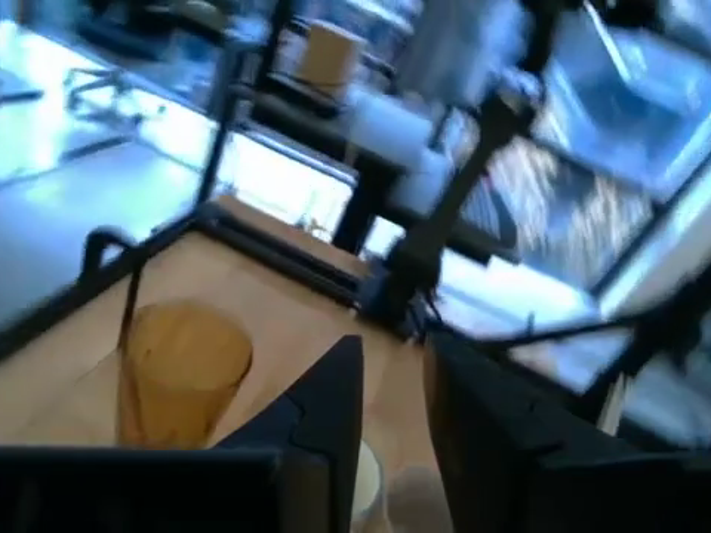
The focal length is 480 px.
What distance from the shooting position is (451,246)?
1147mm

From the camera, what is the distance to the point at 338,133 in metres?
1.101

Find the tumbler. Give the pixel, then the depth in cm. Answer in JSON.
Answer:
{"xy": [181, 369], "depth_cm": 35.3}

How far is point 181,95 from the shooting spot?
8.889ft

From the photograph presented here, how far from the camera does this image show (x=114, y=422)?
0.435m

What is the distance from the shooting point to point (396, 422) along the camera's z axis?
64.2 centimetres

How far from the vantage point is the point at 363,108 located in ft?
3.690

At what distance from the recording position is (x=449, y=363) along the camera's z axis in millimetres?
89

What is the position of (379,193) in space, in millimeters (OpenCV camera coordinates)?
(54, -165, 1089)

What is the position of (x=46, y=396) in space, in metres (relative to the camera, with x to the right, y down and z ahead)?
(-0.292, 0.122, 0.437)

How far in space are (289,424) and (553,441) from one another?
0.034m

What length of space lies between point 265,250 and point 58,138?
82.18 inches

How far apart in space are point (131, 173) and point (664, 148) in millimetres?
2875

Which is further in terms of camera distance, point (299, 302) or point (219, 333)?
point (299, 302)

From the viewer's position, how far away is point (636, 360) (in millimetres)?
710

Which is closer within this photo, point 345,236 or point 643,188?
point 345,236

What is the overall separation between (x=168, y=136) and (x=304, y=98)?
74.06 inches

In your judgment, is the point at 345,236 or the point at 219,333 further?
the point at 345,236
